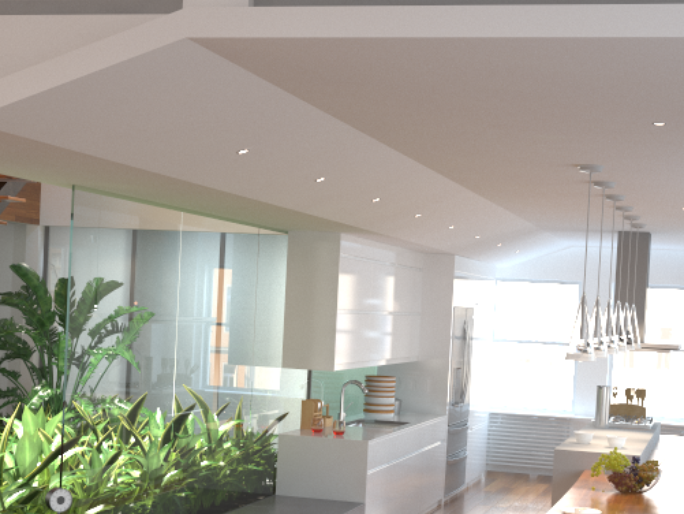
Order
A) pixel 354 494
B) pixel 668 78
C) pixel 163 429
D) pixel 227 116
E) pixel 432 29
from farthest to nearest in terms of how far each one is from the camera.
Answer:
pixel 354 494 → pixel 163 429 → pixel 227 116 → pixel 668 78 → pixel 432 29

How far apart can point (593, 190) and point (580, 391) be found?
616cm

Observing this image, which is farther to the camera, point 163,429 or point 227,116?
point 163,429

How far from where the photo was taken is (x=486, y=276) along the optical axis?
40.6 feet

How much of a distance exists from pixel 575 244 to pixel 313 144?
7645 mm

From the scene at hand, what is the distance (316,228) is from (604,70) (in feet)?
15.5

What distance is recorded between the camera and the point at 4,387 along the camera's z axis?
9.79 m

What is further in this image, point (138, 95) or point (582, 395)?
point (582, 395)

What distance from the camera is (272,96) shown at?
14.9 feet

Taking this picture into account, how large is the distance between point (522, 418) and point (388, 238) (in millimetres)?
4912

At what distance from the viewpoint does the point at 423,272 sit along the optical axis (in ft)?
36.1

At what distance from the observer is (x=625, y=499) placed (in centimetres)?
691

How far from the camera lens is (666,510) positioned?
6.56m

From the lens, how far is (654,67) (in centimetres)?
368

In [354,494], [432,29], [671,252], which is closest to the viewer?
[432,29]

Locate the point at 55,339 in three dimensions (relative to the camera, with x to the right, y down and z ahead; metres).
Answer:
(-2.13, 0.62, 9.18)

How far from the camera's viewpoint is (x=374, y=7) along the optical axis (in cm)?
354

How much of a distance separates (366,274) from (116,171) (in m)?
4.22

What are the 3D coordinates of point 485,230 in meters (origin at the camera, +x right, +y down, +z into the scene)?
(1.16, -0.22, 9.79)

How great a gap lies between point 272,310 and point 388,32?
203 inches

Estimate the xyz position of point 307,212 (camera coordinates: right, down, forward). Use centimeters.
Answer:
(-19, -25, 697)

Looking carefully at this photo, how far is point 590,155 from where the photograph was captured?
5719 millimetres

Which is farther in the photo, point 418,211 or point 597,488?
point 418,211
